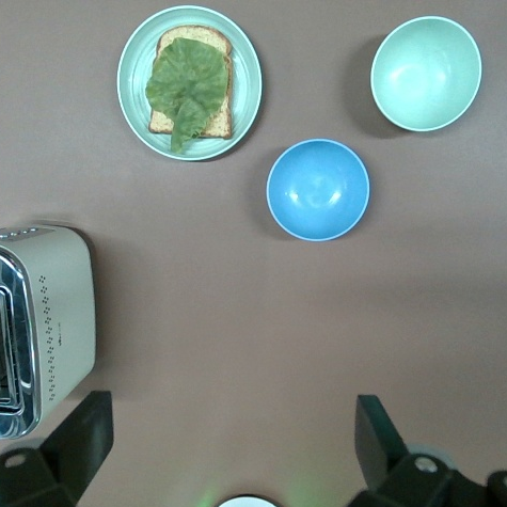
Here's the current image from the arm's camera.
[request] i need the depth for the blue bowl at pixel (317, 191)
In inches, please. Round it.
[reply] 23 in.
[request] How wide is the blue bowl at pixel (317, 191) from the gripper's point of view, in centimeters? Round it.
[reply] 14 cm.
